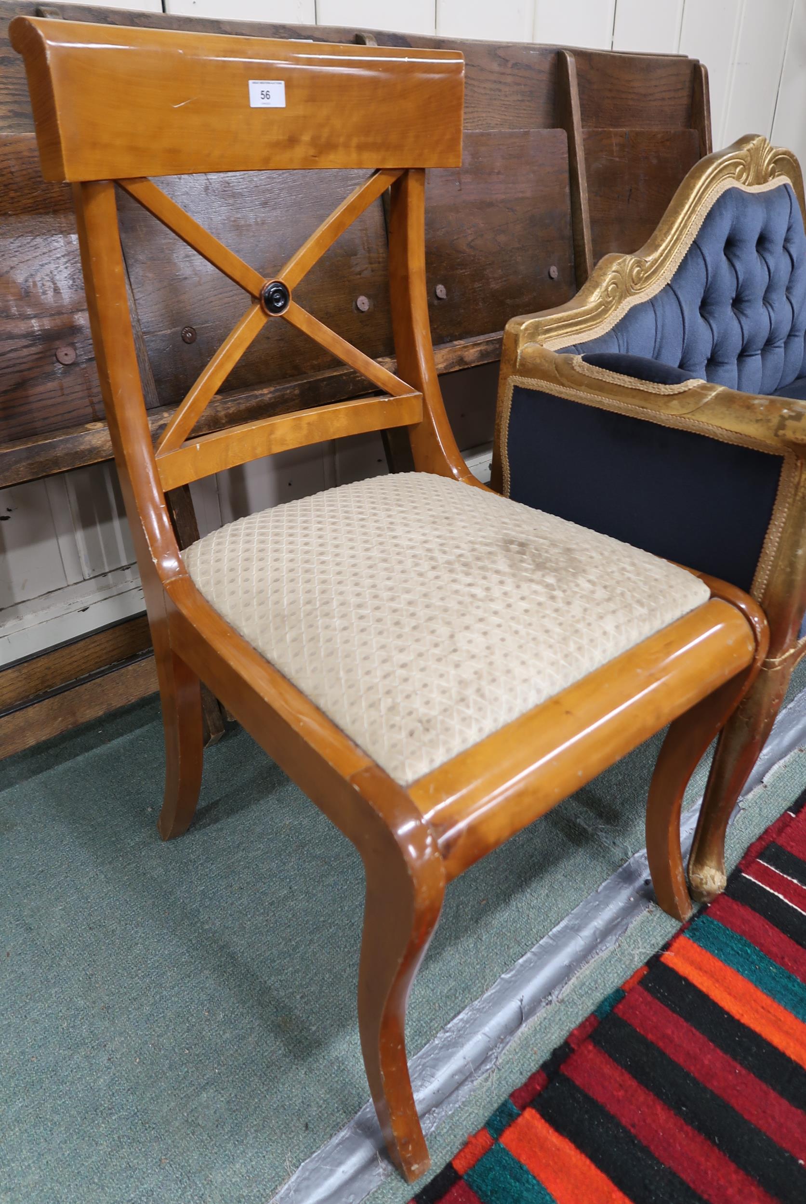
What would you say the width of the chair front leg seen at (391,984) is?
[A] 1 inch
[B] 2 inches
Answer:
B
Can you see whether the cream upholstered seat seen at (433,607) or the blue upholstered panel seen at (642,483) is farther from the camera?
[A] the blue upholstered panel
[B] the cream upholstered seat
Answer:
A
In the real world, how long is the cream upholstered seat seen at (433,607)?
[A] 40 inches
[B] 20 inches
Answer:
B
